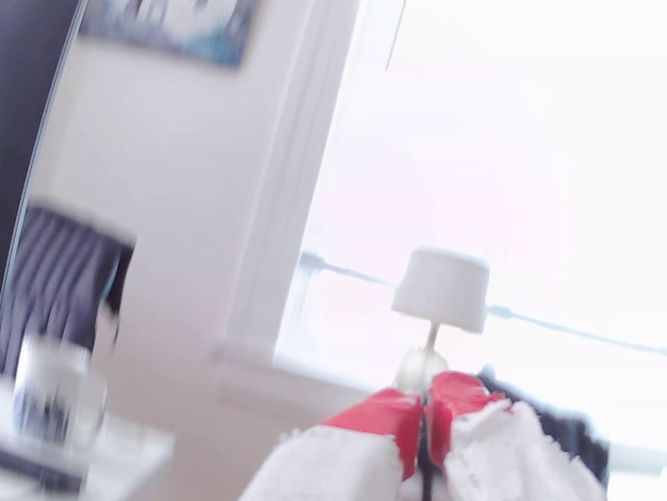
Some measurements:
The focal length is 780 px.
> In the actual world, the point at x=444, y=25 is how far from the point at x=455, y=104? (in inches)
8.7 inches
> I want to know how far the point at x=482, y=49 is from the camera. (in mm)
2013 millimeters
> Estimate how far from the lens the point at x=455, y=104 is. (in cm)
201.0 centimeters
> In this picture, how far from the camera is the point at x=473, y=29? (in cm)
200.9 centimeters
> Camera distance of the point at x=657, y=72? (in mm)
2059 millimeters
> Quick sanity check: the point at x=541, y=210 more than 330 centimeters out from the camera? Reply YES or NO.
NO
